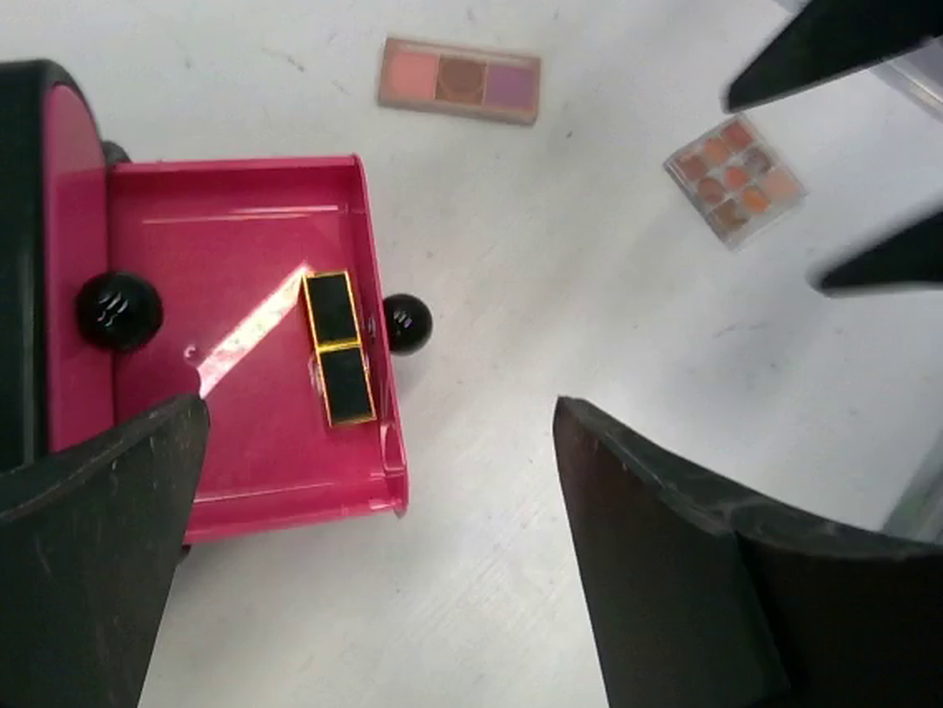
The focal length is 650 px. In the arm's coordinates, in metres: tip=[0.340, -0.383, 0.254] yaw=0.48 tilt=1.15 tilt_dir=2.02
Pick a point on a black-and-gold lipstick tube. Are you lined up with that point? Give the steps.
Black-and-gold lipstick tube: pixel (339, 349)
Going straight down, the gripper lands at: (366, 460)
Gap right in the picture: about -0.013 m
Gap up in the picture: about 0.050 m
Picture right, in the arm's axes = (cos(yaw), sin(yaw)) = (cos(0.48), sin(0.48)) = (0.887, 0.462)
Picture up, in the arm's axes = (-sin(yaw), cos(yaw)) = (-0.462, 0.887)
Move = gap right * picture right + gap up * picture up = -0.013 * (0.887, 0.462) + 0.050 * (-0.462, 0.887) = (-0.035, 0.038) m
Target = tip + move = (0.340, -0.383) + (-0.035, 0.038) = (0.305, -0.345) m
Distance to move = sqrt((-0.035)^2 + 0.038^2) = 0.052 m
Lined up (within 0.02 m)? 0.052 >= 0.02, so no
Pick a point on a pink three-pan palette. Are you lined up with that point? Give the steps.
Pink three-pan palette: pixel (459, 81)
Going straight down, the gripper lands at: (366, 460)
Gap right in the picture: about 0.056 m
Gap up in the picture: about 0.249 m
Picture right, in the arm's axes = (cos(yaw), sin(yaw)) = (cos(0.48), sin(0.48)) = (0.887, 0.462)
Picture up, in the arm's axes = (-sin(yaw), cos(yaw)) = (-0.462, 0.887)
Move = gap right * picture right + gap up * picture up = 0.056 * (0.887, 0.462) + 0.249 * (-0.462, 0.887) = (-0.065, 0.247) m
Target = tip + move = (0.340, -0.383) + (-0.065, 0.247) = (0.275, -0.136) m
Distance to move = sqrt((-0.065)^2 + 0.247^2) = 0.255 m
Lined up (within 0.02 m)? 0.255 >= 0.02, so no
